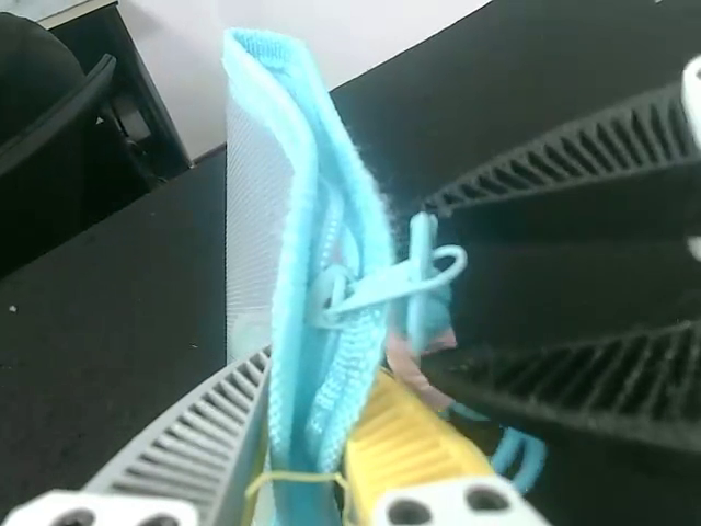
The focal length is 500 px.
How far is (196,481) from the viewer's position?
80 millimetres

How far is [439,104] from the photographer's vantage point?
0.406m

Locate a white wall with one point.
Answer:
(362, 34)

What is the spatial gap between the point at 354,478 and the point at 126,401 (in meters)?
0.246

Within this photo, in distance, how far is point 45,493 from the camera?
26.2 centimetres

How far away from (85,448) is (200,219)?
17.2 centimetres

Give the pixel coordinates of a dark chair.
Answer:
[55, 100]

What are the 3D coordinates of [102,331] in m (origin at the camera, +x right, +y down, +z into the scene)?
(-0.154, 0.049, 0.328)

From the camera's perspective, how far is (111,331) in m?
0.326

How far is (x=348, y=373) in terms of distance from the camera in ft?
0.298

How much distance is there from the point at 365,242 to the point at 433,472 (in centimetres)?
4.2

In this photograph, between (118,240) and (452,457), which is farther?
(118,240)

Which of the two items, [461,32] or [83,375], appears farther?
[461,32]

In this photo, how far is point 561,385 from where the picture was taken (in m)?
0.086

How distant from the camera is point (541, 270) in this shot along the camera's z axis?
0.287m

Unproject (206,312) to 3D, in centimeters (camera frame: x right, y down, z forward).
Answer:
(-8.4, 3.6, 31.8)

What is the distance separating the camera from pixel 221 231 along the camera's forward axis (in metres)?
0.365

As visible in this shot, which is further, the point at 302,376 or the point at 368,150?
the point at 368,150
